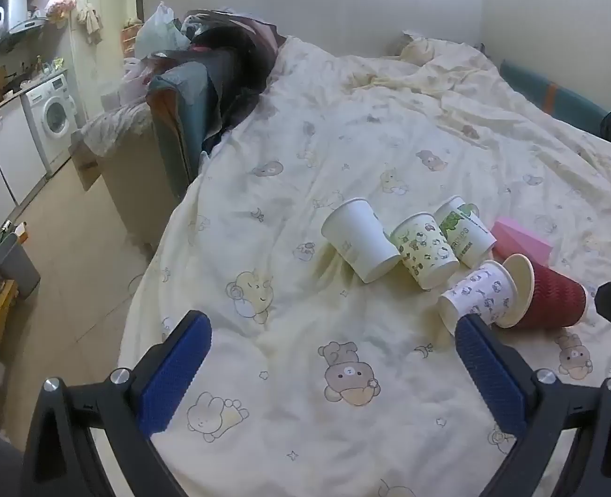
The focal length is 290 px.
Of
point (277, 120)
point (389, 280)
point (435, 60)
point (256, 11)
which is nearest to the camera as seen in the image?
point (389, 280)

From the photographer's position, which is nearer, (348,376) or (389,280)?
(348,376)

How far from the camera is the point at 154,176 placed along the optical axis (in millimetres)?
717

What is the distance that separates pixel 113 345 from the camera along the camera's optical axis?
0.803m

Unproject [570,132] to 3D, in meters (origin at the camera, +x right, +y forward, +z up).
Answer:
(0.844, 0.572, 0.364)

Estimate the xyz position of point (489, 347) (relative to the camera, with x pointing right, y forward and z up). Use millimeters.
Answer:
(58, 76, -33)

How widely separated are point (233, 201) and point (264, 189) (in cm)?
5.4

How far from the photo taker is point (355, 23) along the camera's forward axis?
1.224 metres

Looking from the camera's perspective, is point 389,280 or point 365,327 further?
point 389,280

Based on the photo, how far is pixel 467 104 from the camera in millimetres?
811

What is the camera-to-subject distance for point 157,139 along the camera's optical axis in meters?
0.492

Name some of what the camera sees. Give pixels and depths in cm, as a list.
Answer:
- pink cup (520,238): 31.8 cm
- plain white cup (361,241): 31.3 cm
- red ribbed cup (553,299): 23.0 cm
- cream cartoon-print duvet (377,156): 53.9 cm
- cartoon-print cup (424,250): 30.2 cm
- green-leaf cup (464,231): 32.5 cm

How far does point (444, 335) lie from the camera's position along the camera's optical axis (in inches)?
11.11

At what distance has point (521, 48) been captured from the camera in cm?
94.9

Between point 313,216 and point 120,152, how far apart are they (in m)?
0.633

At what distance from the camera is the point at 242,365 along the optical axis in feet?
0.861

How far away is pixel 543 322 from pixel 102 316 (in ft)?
4.028

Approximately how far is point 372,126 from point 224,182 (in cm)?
41.8
